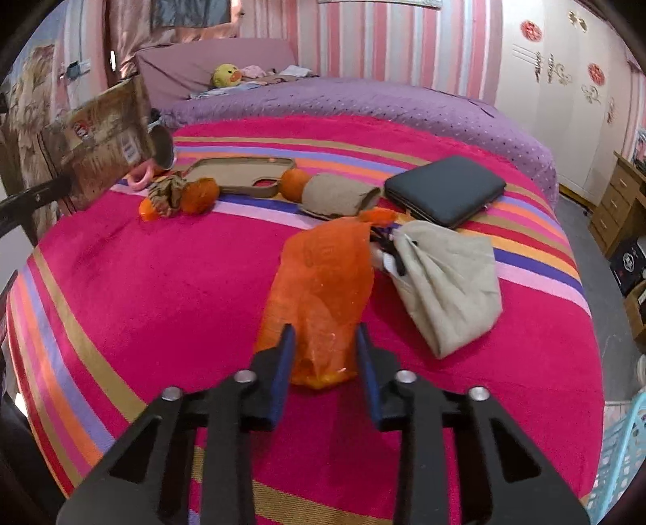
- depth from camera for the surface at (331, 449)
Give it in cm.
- 9 centimetres
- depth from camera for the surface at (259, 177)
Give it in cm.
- 26 centimetres
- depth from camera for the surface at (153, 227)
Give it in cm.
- 21 centimetres
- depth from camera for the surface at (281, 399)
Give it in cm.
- 7 centimetres
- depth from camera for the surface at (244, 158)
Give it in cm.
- 29 centimetres
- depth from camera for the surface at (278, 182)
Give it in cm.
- 23 centimetres
